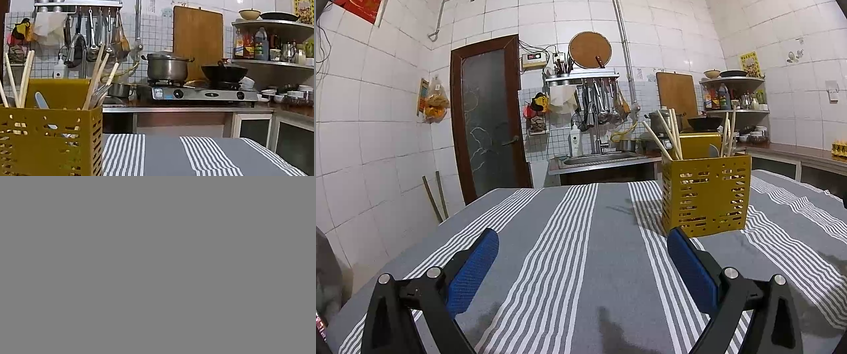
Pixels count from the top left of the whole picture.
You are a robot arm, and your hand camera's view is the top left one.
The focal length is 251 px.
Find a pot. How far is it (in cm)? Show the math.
Location: (168, 67)
Opposite edges: (166, 80), (167, 52)
Span in the image = sqrt((167 - 166)^2 + (80 - 52)^2) = 28 px
Physical span: about 16.5 cm
Distance = focal length * physical span / span in the image = 251 * 16.5 / 28 = 147.9 cm
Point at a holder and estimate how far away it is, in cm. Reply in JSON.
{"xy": [48, 154], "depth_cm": 31.3}
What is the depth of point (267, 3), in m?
1.916
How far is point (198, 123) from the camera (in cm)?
136.2
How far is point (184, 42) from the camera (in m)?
1.780
